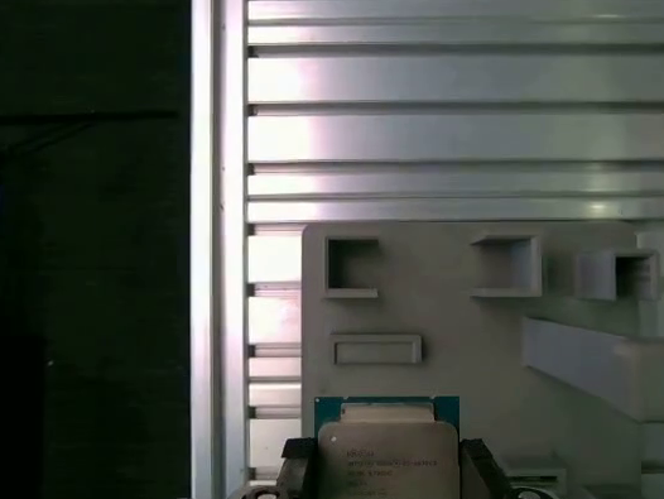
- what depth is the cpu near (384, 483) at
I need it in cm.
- Close to 14.6 cm.
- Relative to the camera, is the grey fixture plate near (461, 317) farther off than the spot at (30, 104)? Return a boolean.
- false
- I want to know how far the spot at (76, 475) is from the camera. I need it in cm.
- Estimated at 116.1 cm.
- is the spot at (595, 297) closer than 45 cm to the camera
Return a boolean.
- true
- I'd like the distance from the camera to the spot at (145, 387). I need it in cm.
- I'd estimate 116.8 cm.
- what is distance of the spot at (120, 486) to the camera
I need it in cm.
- About 115.7 cm.
